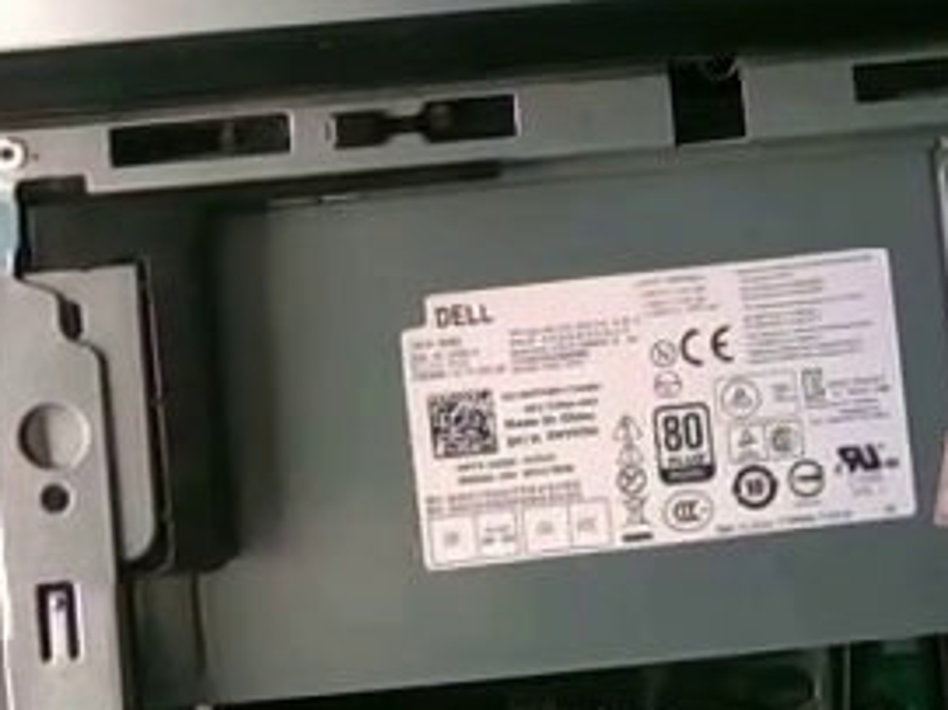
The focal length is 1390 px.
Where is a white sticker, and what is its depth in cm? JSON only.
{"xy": [697, 403], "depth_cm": 21.8}
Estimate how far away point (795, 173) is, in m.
0.22
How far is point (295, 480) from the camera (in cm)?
21.5
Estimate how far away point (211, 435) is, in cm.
20.9
